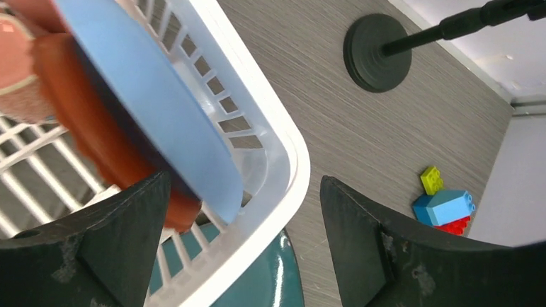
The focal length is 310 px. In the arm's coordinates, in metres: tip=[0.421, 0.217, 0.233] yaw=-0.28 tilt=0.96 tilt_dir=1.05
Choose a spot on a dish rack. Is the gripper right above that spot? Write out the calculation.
Dish rack: pixel (168, 1)
Spot straight below the gripper: (219, 174)
Offset right in the image ≈ -0.030 m
Offset up in the image ≈ 0.128 m
Image right, in the arm's axes = (cos(yaw), sin(yaw)) = (cos(-0.28), sin(-0.28)) = (0.961, -0.276)
Image up, in the arm's axes = (-sin(yaw), cos(yaw)) = (0.276, 0.961)
Move = offset right × image right + offset up × image up = -0.030 × (0.961, -0.276) + 0.128 × (0.276, 0.961) = (0.006, 0.131) m
Goal = tip + move = (0.421, 0.217) + (0.006, 0.131) = (0.427, 0.348) m
Length of the move = √(0.006² + 0.131²) = 0.131 m
Lined up (within 0.02 m)? 0.131 ≥ 0.02, so no
